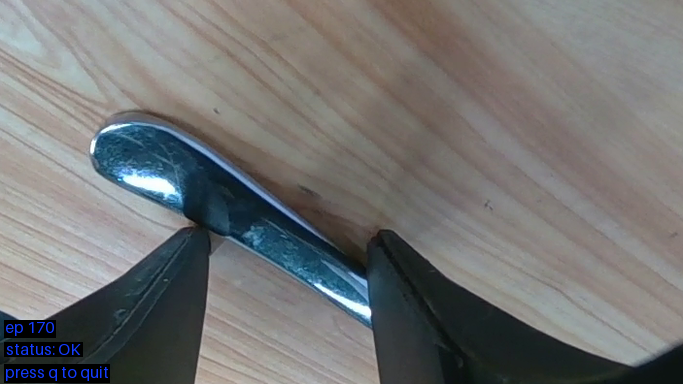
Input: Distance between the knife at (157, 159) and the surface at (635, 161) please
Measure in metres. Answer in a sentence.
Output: The estimated distance from the surface at (635, 161) to the knife at (157, 159) is 0.106 m.
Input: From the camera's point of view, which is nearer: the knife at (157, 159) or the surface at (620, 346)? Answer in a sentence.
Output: Of the knife at (157, 159) and the surface at (620, 346), the lower depth value goes to the knife at (157, 159).
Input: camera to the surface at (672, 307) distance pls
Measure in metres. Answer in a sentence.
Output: The distance from the camera to the surface at (672, 307) is 0.170 m.
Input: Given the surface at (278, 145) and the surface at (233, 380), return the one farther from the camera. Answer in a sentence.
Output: Of the pair the surface at (278, 145) and the surface at (233, 380), the one farther out is the surface at (233, 380).
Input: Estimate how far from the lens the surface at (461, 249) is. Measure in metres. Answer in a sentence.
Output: The estimated depth of the surface at (461, 249) from the camera is 0.156 m.
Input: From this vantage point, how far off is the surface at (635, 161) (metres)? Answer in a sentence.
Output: By my estimate, the surface at (635, 161) is 0.144 m from the camera.
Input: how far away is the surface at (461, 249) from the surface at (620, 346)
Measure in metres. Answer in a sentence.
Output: The 3D distance between the surface at (620, 346) and the surface at (461, 249) comes to 0.059 m.
